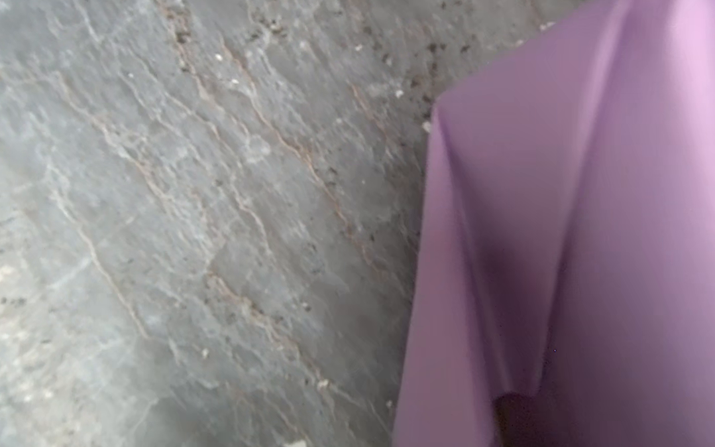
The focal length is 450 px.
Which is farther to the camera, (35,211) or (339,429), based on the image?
(339,429)

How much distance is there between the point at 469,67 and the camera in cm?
13.3

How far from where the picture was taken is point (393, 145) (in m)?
0.127

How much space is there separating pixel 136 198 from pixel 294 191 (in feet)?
0.119

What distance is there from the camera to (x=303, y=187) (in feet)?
0.395

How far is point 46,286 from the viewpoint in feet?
0.347

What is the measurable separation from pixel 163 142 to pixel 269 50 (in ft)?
0.110

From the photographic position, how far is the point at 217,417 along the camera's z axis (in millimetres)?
117

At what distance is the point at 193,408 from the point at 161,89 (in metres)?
0.073

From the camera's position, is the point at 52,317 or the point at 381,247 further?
the point at 381,247

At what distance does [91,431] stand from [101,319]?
0.080 ft

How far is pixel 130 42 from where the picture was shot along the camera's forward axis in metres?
0.108

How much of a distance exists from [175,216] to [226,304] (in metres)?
0.023

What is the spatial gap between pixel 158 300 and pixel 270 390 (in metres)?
0.035

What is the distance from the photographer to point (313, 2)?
0.119 metres

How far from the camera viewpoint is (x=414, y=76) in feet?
0.420

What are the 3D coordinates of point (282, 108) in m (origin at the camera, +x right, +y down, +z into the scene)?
(-0.019, -0.028, 0.118)

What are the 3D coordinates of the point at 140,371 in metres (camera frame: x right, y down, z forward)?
(-0.050, 0.033, 0.112)

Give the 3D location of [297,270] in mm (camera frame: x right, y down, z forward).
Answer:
(-15, 12, 121)

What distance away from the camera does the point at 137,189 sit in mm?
110
